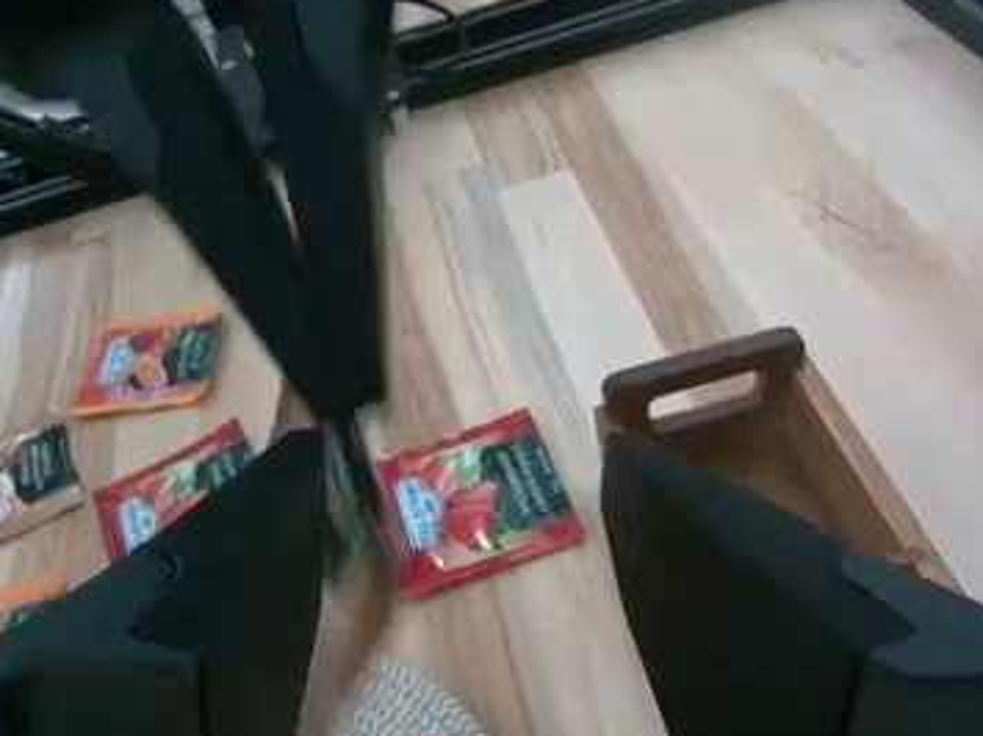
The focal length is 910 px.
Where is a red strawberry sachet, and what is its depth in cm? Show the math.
Pixel: (483, 518)
Opposite edges: (400, 527), (555, 474)
Apparent size = sqrt((555 - 400)^2 + (527 - 474)^2) = 164 px
True size ≈ 6.6 cm
Depth = focal length * true size / apparent size = 910 * 6.6 / 164 = 36.6 cm
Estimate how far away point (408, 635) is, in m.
0.335
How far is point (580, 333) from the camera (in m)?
0.418
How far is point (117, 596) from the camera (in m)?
0.065
